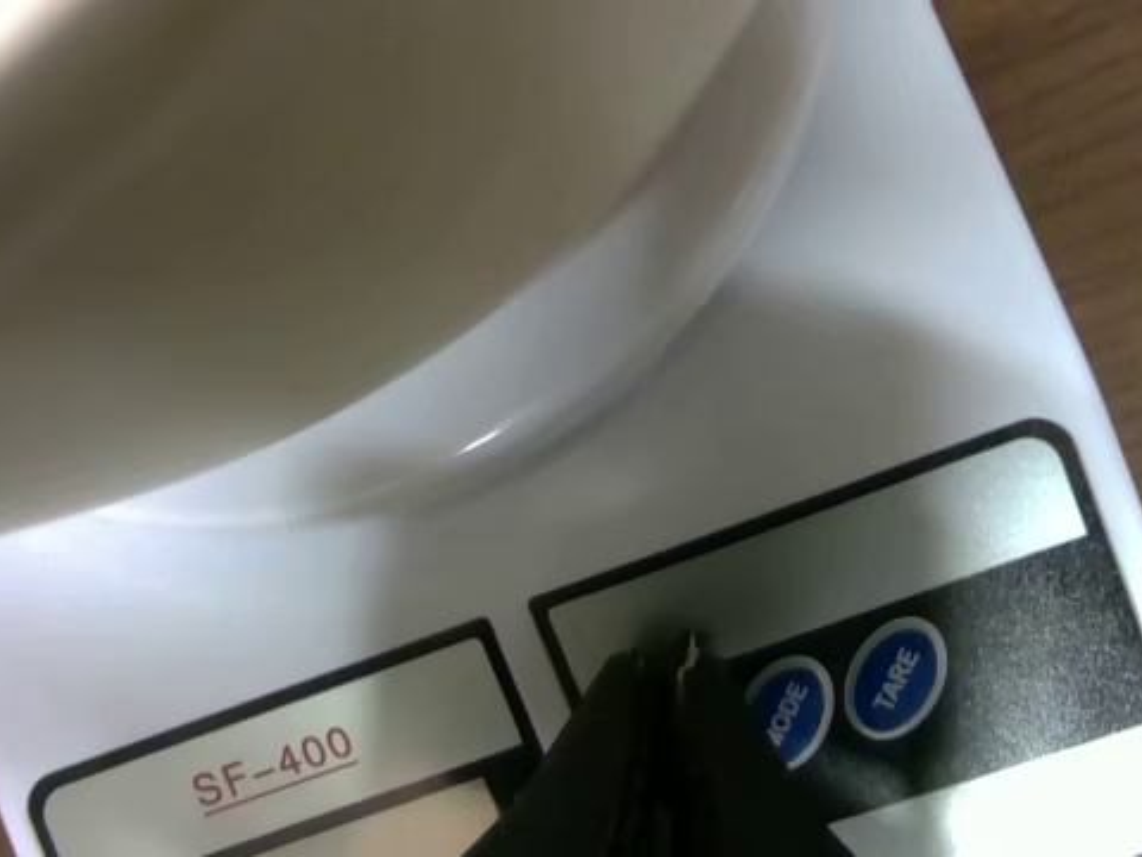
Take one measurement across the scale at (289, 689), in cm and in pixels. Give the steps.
Real size ~ 15.0 cm
Opposite edges: (0, 812), (1102, 403)
Size in pixels = sqrt((1102 - 0)**2 + (812 - 403)**2) = 1175 px
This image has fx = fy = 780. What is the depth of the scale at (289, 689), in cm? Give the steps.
Distance from the camera = focal length * real size / size in pixels = 780 * 15.0 / 1175 = 10.0 cm
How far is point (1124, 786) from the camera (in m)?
0.091
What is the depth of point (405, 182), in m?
0.096
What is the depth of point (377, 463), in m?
0.098
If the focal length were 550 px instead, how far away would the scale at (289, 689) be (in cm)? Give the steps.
Distance from the camera = focal length * real size / size in pixels = 550 * 15.0 / 1175 = 7.0 cm
